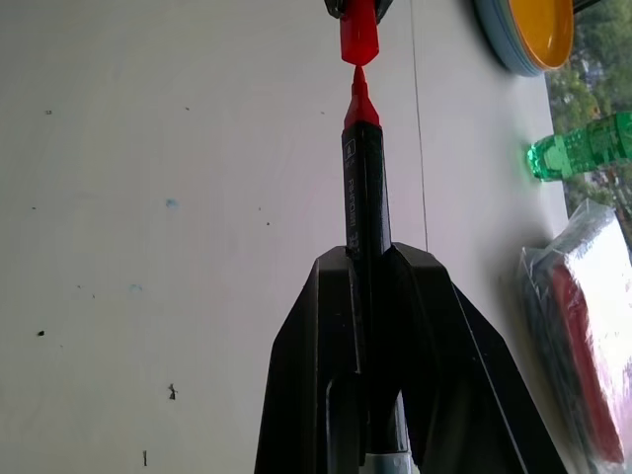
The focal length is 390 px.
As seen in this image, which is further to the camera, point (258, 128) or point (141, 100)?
point (258, 128)

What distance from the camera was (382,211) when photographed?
0.093 meters

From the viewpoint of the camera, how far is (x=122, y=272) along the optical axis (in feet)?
0.508

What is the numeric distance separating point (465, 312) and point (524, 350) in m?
0.326

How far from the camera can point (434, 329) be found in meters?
0.063

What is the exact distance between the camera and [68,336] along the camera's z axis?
0.451 feet

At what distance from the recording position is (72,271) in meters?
0.143

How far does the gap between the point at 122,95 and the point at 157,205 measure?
0.168 feet

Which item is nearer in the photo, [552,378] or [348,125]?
[348,125]

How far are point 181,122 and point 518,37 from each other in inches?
14.50

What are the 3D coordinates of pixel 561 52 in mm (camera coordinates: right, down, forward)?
(287, -211, 440)

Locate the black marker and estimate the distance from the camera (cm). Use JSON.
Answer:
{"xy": [364, 189], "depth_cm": 9.3}

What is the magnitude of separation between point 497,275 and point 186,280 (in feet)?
0.942

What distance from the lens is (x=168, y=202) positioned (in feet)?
0.571

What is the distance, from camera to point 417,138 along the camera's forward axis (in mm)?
319

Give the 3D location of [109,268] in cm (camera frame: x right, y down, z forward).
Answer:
(-7.9, 1.2, 15.2)

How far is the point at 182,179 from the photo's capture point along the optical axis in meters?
0.181

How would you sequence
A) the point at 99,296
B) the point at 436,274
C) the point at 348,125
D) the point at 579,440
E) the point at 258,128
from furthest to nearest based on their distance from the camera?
the point at 579,440 → the point at 258,128 → the point at 99,296 → the point at 348,125 → the point at 436,274
